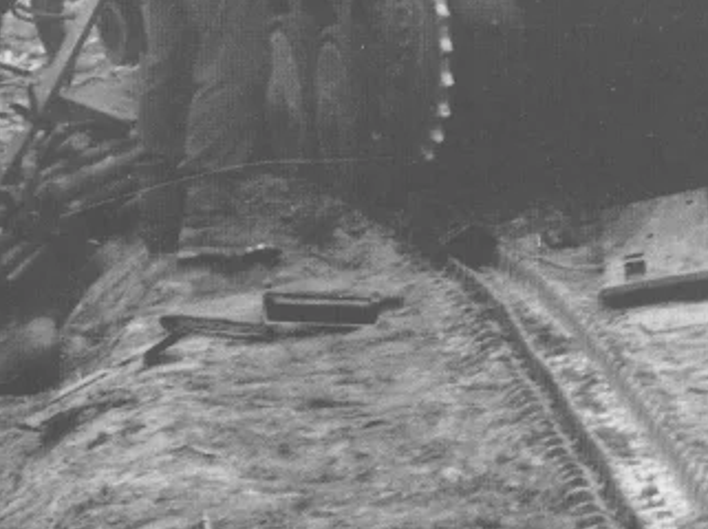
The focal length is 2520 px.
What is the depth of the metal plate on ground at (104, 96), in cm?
974.2
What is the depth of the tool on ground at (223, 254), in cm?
799.2
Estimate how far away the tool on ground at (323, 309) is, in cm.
706.2
